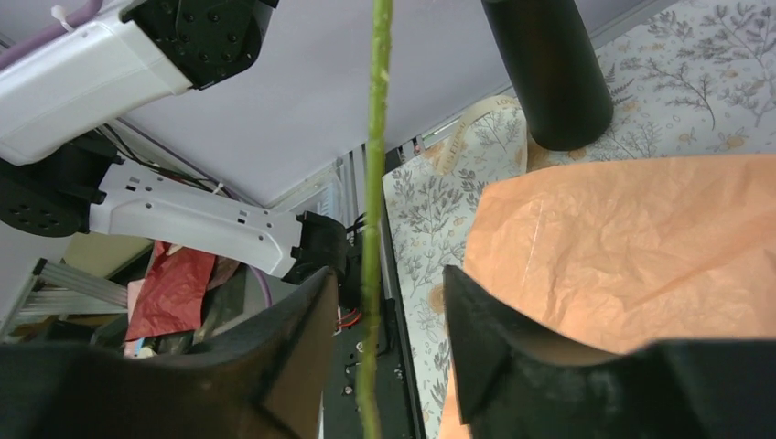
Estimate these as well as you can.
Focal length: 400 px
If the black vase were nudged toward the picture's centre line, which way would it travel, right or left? Left.
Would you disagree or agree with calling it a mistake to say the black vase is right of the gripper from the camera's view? Disagree.
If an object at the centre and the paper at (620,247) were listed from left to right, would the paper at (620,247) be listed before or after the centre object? After.
